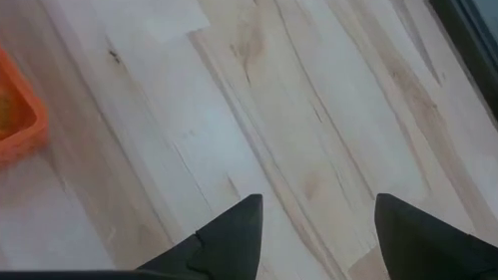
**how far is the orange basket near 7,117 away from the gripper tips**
It measures 15.3 centimeters.

